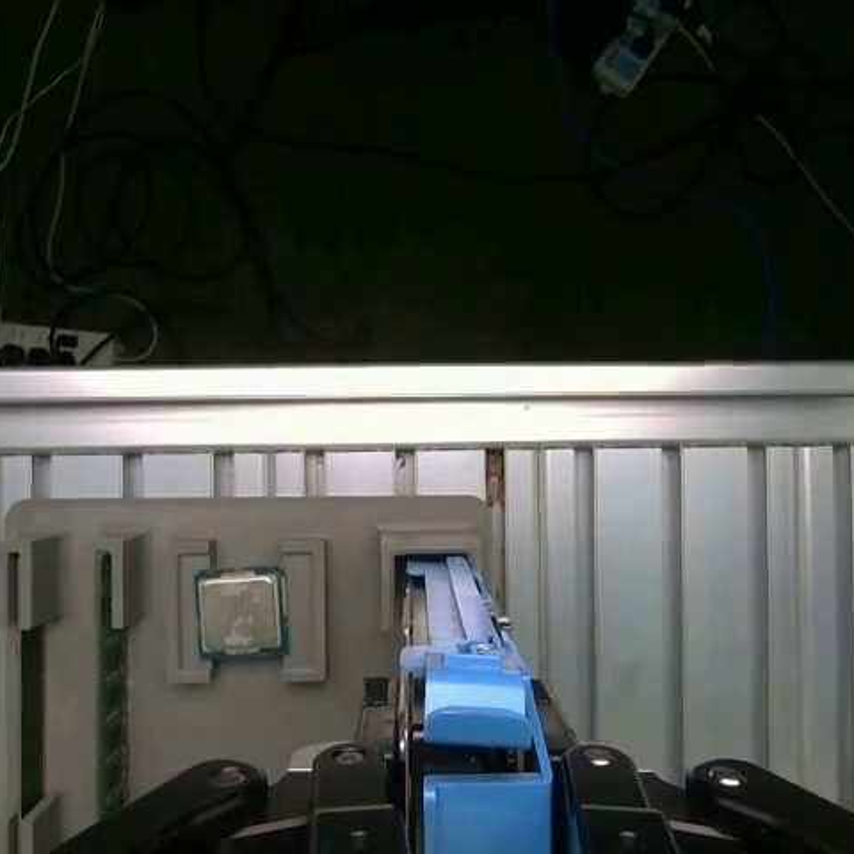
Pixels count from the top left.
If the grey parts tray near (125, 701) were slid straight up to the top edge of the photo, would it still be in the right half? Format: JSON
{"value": "no"}
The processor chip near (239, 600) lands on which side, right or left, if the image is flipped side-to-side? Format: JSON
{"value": "right"}
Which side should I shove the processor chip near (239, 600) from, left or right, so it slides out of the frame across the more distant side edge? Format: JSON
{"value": "left"}
